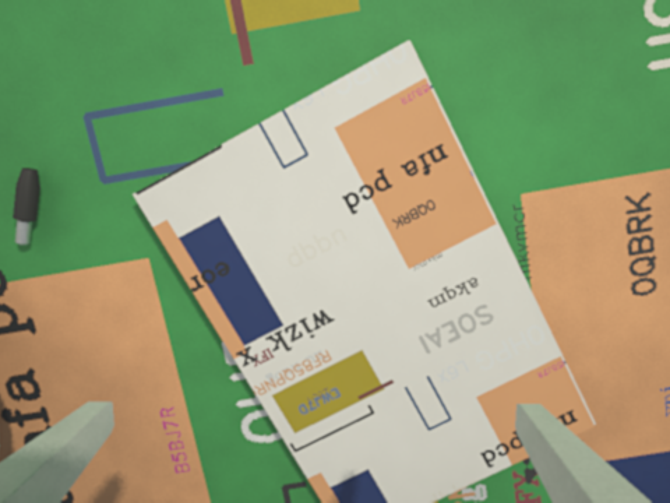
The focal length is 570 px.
Estimate how far the point at 418,373 lies from the book @ 367,289 in the physical scene. Use a full sentence. Answer: The straight-line distance between the book @ 367,289 and the point at 418,373 is 1.7in.
Estimate depth: the book @ 367,289. Use a full sentence. Answer: The distance from the camera to the book @ 367,289 is 9.5in.
The plug @ 25,203 and the point at 602,401: distance? Use a full sentence. Answer: The straight-line distance between the plug @ 25,203 and the point at 602,401 is 10.5in.
Range to the point at 418,373? Use a full sentence. Answer: The estimated depth of the point at 418,373 from the camera is 9.8in.
Checking: how far is the plug @ 25,203 from my camera right now? Use a full sentence. Answer: The distance from the camera to the plug @ 25,203 is 9.3in.
distance camera the point at 519,382
Use a full sentence. Answer: In this image, the depth of the point at 519,382 is roughly 9.8in.
Next, the distance between the point at 519,382 and the point at 423,151. Tell me briefly. Answer: Straight-line distance, the point at 519,382 to the point at 423,151: 4.3in.
In this picture, how far from the camera is the point at 602,401? Use a full sentence. Answer: From the look of it, the point at 602,401 is 10.2in from the camera.
